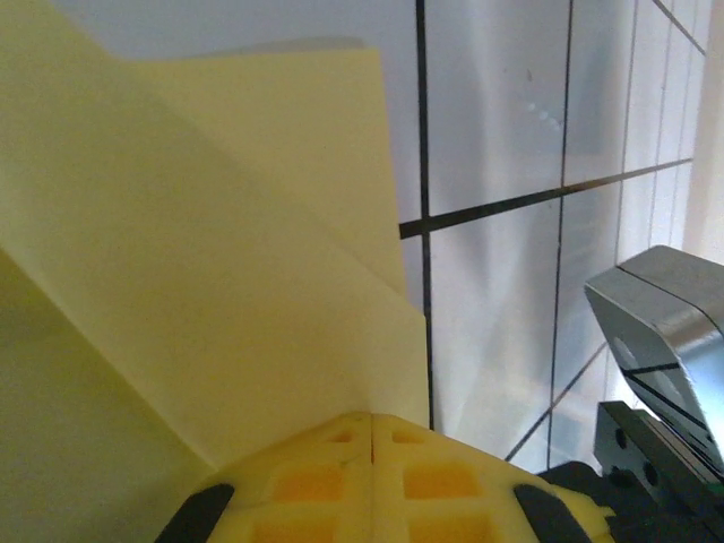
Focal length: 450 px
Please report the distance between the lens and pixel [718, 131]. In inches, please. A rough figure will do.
~19 inches

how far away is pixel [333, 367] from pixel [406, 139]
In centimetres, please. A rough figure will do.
~5 centimetres

